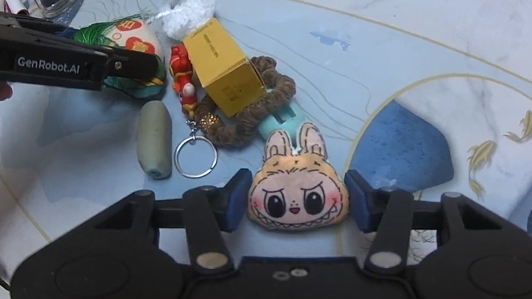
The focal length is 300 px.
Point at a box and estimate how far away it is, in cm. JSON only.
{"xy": [228, 77], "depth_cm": 16.4}
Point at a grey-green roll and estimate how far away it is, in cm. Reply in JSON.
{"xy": [155, 123], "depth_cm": 17.4}
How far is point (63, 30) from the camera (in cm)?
16.6
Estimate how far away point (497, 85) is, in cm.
22.7
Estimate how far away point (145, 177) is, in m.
0.174
